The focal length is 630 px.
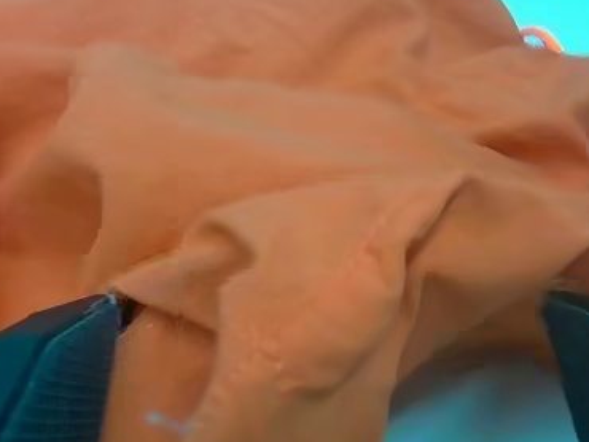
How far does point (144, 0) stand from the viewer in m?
0.21

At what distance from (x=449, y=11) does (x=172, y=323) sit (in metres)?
0.19

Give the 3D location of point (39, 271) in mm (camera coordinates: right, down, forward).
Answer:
(-50, 10, 120)

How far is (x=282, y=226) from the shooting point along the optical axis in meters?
0.09

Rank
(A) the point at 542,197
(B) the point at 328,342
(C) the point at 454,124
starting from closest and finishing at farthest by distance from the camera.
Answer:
(B) the point at 328,342 < (A) the point at 542,197 < (C) the point at 454,124

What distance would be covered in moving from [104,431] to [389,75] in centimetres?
14.9

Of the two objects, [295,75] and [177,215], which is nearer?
[177,215]

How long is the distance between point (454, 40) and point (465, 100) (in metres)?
0.05

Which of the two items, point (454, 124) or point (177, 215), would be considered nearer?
point (177, 215)

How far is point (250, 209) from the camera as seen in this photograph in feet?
0.31

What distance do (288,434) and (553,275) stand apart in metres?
0.05

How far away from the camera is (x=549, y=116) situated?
191mm

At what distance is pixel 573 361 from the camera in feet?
0.30

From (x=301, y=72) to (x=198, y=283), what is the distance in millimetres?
117

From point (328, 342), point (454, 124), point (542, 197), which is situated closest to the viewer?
point (328, 342)

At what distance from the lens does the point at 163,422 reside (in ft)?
0.29

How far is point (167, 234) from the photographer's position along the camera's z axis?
0.10 metres

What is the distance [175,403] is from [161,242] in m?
0.03

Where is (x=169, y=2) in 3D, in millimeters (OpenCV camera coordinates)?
(-41, -71, 207)

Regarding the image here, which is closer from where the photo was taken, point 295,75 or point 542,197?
point 542,197

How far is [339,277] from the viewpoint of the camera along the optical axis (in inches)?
3.21

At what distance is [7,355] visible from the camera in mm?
72

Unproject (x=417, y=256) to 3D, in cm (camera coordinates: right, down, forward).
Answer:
(1.7, 0.5, 8.9)
